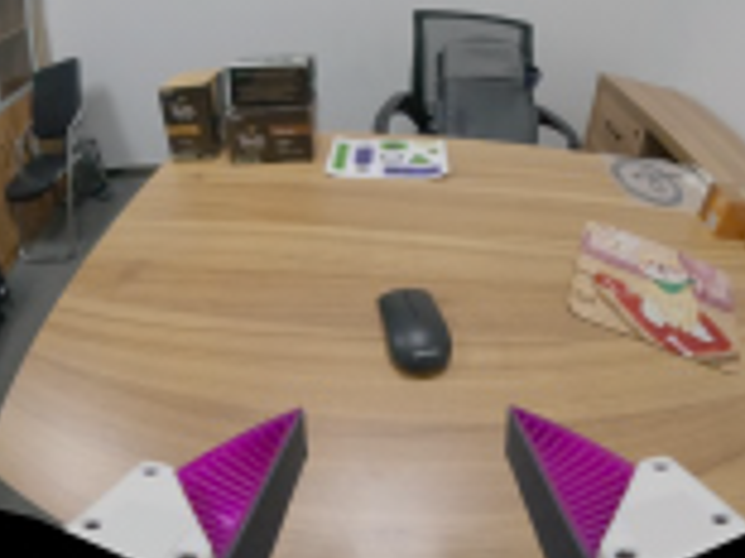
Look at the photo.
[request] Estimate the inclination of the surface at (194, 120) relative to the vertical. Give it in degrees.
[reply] 0 degrees
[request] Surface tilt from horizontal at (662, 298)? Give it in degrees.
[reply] 0 degrees
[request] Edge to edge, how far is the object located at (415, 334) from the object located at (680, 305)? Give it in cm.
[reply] 16.2 cm
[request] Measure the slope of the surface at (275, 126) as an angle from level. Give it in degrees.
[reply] 86 degrees
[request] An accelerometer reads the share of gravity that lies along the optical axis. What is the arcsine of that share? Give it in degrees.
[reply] 45 degrees
